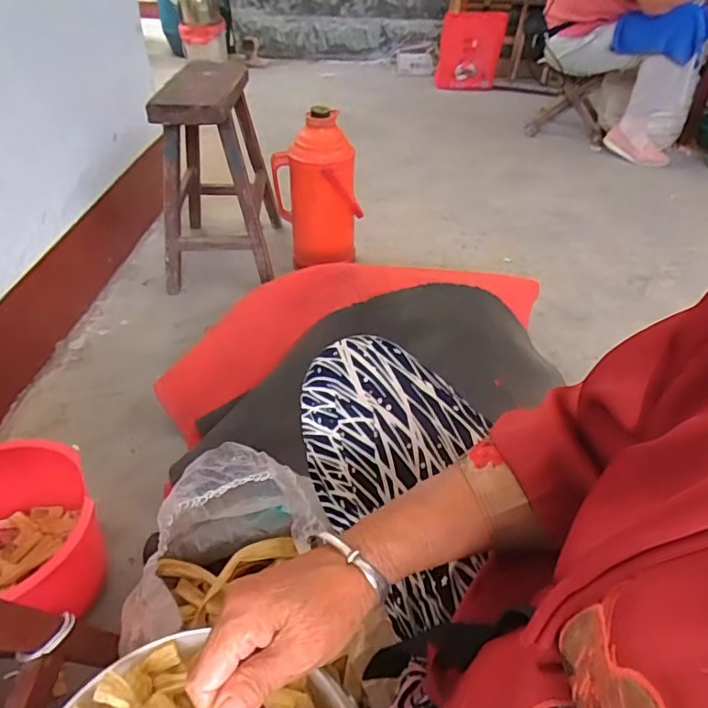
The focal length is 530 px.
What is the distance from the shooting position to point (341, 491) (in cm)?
45.7

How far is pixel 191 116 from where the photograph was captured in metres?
1.002

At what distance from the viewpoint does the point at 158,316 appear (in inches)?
49.12

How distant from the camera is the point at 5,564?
70.7 centimetres

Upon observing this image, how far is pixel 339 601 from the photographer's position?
29.9 centimetres

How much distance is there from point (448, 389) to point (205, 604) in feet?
1.303

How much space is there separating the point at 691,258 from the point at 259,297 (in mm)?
1234

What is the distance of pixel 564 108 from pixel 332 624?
2468 millimetres

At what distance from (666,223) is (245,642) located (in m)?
1.818

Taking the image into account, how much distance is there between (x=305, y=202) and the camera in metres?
1.274

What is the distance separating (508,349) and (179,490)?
59.0 centimetres

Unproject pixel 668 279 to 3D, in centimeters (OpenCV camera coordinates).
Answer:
(83.0, -19.7, 141.3)

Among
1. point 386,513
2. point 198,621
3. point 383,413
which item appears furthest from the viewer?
point 198,621

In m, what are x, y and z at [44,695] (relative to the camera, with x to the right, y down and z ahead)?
(-0.266, 0.293, 0.460)

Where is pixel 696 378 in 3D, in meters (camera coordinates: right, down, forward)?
(0.140, 0.010, 0.220)

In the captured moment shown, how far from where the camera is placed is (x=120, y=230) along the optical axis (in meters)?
1.528

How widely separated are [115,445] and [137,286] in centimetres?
52.8

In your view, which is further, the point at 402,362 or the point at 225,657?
the point at 402,362

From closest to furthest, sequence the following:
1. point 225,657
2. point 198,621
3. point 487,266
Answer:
point 225,657
point 198,621
point 487,266

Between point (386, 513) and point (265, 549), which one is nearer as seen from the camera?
point (386, 513)

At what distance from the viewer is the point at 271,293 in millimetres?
932

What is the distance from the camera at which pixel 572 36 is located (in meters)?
2.063
